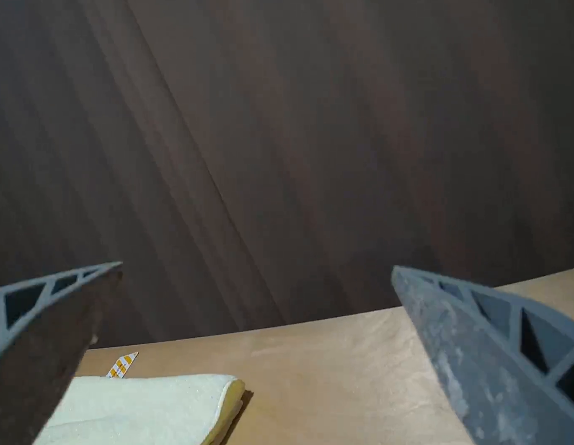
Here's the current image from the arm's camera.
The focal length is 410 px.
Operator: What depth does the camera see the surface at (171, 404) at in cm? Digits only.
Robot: 42.0
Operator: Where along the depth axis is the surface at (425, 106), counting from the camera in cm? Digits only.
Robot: 82.7
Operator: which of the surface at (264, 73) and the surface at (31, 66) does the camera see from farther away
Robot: surface at (31, 66)
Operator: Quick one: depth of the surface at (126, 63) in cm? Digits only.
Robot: 104.6
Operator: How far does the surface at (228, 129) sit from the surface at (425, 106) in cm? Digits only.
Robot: 48.3
